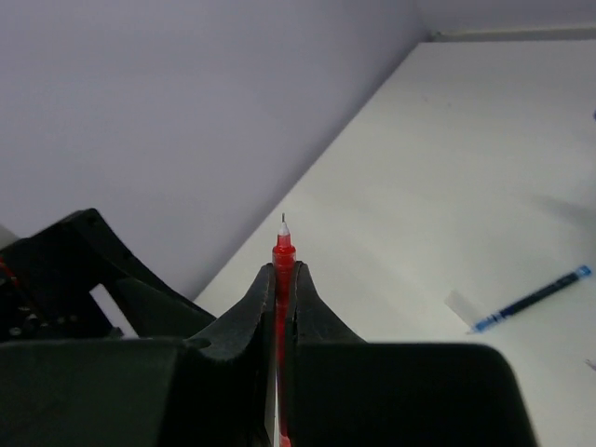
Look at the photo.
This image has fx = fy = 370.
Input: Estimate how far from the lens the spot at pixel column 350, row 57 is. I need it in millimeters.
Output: 676 mm
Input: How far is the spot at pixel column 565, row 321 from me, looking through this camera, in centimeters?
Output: 31.8 cm
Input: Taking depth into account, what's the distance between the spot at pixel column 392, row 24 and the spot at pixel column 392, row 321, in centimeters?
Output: 56.3 cm
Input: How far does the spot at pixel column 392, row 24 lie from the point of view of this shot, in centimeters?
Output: 68.9 cm
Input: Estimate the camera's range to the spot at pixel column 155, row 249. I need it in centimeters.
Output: 64.2 cm
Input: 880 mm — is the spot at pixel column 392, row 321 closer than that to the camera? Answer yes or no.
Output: yes
